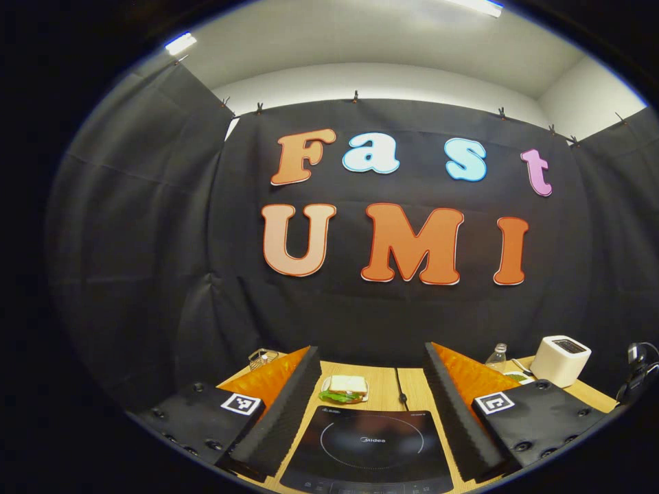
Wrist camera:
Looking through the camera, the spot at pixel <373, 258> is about 692 mm away.
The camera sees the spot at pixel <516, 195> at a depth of 566 mm.
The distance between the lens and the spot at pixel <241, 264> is 840 mm.
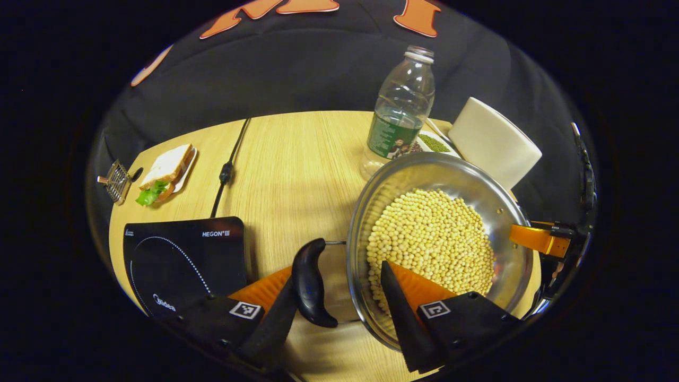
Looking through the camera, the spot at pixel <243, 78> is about 253 mm away.
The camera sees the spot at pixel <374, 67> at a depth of 271 mm.
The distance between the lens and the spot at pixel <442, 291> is 79 mm.
